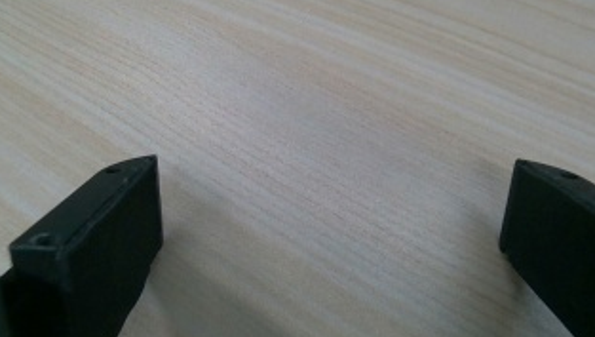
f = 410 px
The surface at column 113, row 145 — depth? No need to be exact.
Roughly 12 centimeters

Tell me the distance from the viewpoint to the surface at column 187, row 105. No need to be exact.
Roughly 12 centimeters

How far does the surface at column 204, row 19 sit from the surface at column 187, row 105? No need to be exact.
Roughly 3 centimeters

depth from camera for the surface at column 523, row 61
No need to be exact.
Roughly 13 centimeters

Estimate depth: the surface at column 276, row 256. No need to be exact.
Roughly 10 centimeters

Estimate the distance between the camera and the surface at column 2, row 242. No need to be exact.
Roughly 10 centimeters

